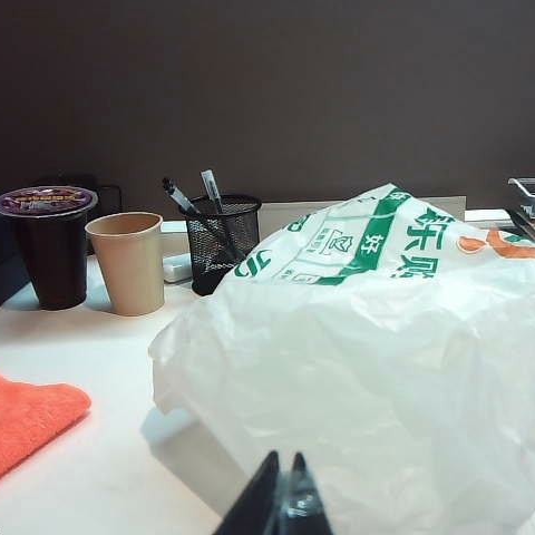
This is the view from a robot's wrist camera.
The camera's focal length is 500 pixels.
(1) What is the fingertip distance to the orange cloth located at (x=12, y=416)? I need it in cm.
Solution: 34.6 centimetres
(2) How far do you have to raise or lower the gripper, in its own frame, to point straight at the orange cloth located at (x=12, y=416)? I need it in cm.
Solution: down: 18.5 centimetres
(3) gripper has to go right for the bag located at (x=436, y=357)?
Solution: yes
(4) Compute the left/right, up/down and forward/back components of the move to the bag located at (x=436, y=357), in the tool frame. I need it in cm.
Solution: right: 6.0 centimetres / down: 8.6 centimetres / forward: 14.1 centimetres
